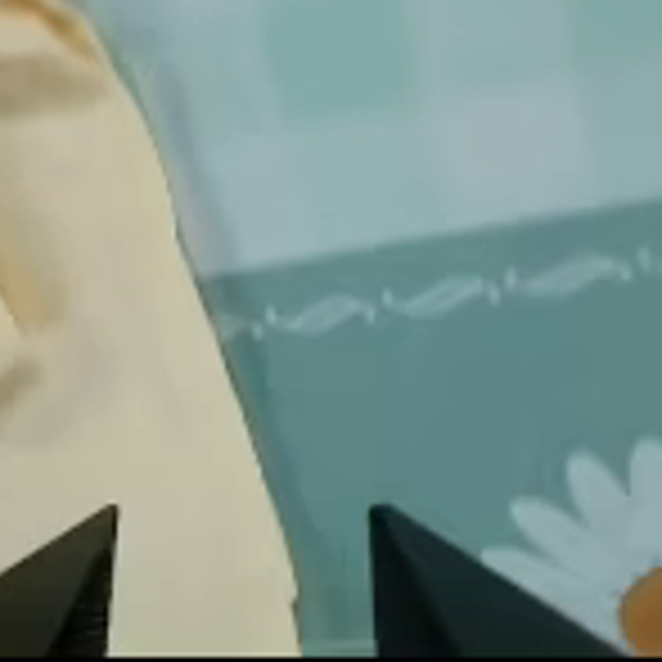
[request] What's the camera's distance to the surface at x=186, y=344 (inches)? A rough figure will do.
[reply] About 13in.
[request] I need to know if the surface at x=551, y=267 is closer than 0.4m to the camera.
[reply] Yes.
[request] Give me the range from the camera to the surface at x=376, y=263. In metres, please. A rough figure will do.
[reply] I'd say 0.32m.
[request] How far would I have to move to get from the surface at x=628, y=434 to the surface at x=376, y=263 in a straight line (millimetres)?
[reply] 92mm or so.
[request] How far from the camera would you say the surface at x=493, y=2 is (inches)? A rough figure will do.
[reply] The depth is 12in.
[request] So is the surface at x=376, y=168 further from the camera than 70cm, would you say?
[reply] No.
